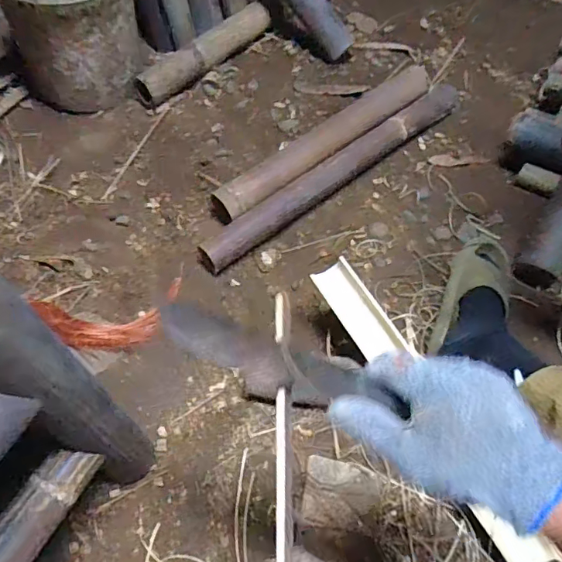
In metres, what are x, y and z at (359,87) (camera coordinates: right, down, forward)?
(0.185, -0.454, 1.153)

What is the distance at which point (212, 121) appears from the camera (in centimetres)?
113.9

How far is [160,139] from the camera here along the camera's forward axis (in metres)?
1.116

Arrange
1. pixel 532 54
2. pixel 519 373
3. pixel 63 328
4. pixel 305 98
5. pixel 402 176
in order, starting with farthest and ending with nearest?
pixel 532 54 > pixel 305 98 > pixel 402 176 > pixel 63 328 > pixel 519 373

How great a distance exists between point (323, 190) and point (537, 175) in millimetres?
409

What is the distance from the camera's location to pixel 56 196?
1.039 m

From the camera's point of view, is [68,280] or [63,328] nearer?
[63,328]

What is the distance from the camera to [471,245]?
790mm

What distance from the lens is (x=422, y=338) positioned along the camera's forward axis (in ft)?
2.583

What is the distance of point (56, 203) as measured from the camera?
1.029m

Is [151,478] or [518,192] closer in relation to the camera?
[151,478]

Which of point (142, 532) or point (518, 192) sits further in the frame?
point (518, 192)

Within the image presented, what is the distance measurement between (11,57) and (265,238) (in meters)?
0.829

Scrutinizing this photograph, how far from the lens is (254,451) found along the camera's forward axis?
2.333 feet

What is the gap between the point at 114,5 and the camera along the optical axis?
101.3cm

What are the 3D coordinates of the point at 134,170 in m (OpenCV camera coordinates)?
(-0.321, -0.242, 1.073)

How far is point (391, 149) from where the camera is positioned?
3.449ft

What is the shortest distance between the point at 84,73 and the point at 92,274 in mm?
489

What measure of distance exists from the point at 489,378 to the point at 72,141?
1.077 meters

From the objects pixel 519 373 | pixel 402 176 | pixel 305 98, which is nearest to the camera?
pixel 519 373

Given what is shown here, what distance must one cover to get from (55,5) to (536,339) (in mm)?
1062

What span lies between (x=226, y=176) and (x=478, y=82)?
2.182 feet

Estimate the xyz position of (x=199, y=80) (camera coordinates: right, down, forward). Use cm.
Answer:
(-20.4, -50.2, 122.5)
